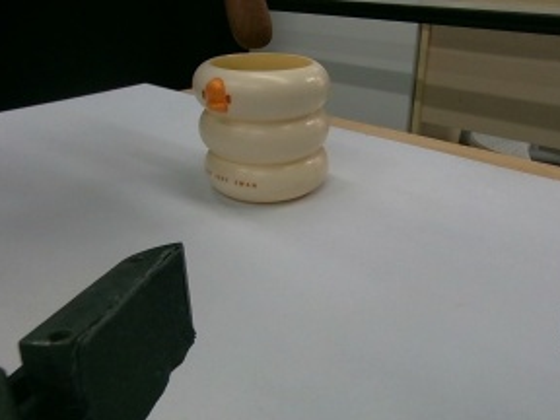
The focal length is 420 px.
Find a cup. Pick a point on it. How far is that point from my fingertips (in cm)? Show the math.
Where the fingertips would meet: pixel (374, 257), depth: about 11.2 cm
Cup: pixel (263, 127), depth: about 30.1 cm
Forward = object depth - fingertip depth = 30.1 - 11.2 = 18.9 cm
Right of the fingertips: about -6.4 cm
Down from the fingertips: about -8.2 cm
Total distance = sqrt(forward^2 + right^2 + down^2) = sqrt(18.9^2 + (-6.4)^2 + (-8.2)^2) = 21.6 cm
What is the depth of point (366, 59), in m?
1.54
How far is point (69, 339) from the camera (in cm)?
5.7
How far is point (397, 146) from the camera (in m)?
0.46
